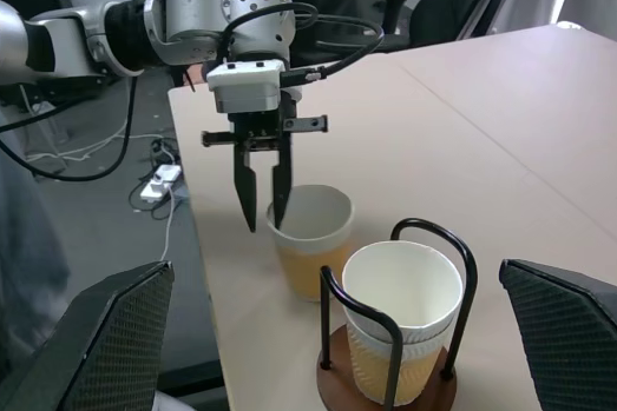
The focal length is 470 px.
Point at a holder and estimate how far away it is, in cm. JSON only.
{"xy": [353, 410], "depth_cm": 32.9}
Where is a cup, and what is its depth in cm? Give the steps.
Pixel: (313, 220)
Opposite edges: (310, 185), (310, 300)
Size in pixels = 300 - 185 = 115 px
Real size ~ 10.1 cm
Distance = focal length * real size / size in pixels = 470 * 10.1 / 115 = 41.3 cm
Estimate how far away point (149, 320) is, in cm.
8.8
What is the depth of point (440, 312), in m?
0.29
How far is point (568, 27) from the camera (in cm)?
91.3
